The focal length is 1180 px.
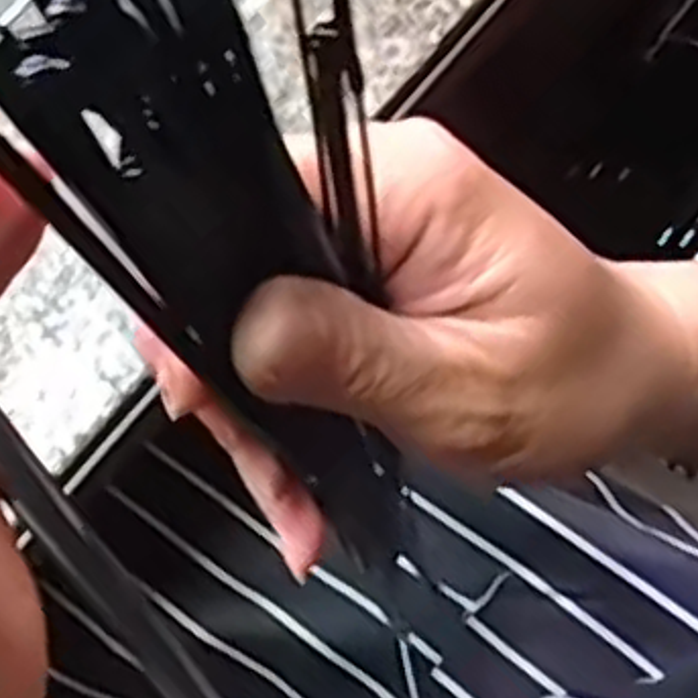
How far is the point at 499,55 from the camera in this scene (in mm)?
1010

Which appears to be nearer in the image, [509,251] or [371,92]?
[509,251]

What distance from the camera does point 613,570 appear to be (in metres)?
0.47

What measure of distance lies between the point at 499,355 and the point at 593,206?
2.775 feet

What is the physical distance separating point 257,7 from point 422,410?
0.23 metres

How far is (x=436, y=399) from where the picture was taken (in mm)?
206

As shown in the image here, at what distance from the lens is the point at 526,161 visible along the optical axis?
1031 millimetres

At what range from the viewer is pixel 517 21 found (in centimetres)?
100.5

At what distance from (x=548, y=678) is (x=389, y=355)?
0.31 meters

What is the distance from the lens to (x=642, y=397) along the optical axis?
0.24 metres

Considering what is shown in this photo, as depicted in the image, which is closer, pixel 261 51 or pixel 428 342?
pixel 428 342

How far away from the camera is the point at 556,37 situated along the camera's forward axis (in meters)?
1.01

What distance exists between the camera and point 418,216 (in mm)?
208

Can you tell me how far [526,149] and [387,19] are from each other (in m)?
0.65

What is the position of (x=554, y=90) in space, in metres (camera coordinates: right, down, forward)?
(0.174, -0.221, 1.021)

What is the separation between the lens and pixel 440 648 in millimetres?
472

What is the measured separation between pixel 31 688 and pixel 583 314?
4.50 inches

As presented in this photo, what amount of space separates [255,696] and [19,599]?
1.009 feet

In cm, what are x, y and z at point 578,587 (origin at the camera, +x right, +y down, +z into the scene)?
(8.6, 8.9, 47.2)

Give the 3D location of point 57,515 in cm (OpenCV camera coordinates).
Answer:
(-5.3, 3.0, 21.5)

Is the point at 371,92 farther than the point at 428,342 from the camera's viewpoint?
Yes
